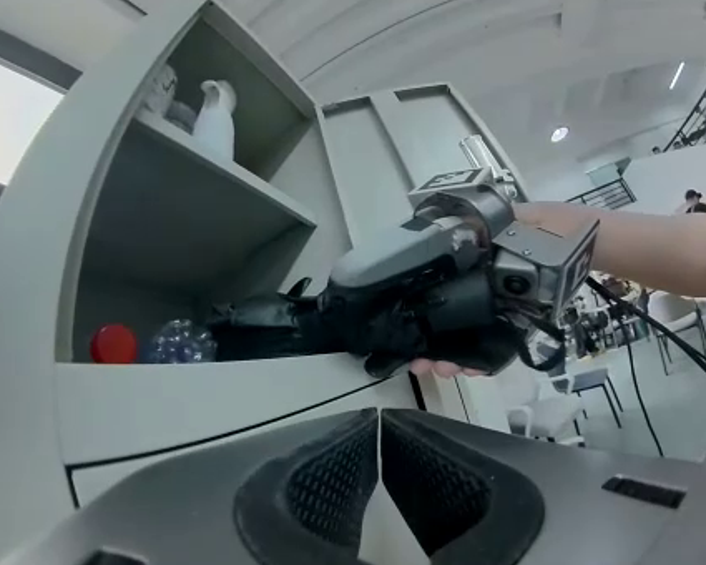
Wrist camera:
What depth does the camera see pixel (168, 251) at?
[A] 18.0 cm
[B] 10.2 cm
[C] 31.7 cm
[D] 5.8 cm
[C] 31.7 cm
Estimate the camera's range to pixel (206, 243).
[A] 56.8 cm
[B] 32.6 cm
[B] 32.6 cm
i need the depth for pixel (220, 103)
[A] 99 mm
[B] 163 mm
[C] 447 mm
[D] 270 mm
[D] 270 mm
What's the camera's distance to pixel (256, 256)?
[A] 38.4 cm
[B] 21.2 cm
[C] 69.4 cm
[A] 38.4 cm
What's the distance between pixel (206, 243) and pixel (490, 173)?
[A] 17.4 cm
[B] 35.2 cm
[B] 35.2 cm
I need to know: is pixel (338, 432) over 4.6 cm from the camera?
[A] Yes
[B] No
[A] Yes
